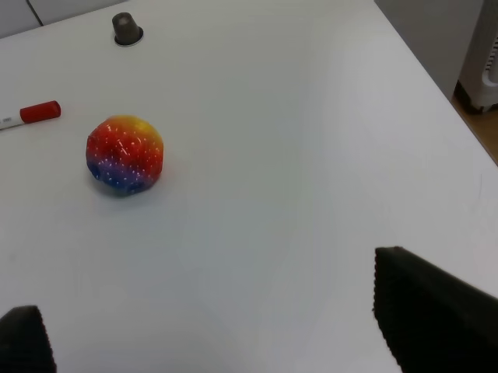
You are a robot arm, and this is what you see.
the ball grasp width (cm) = 6.3
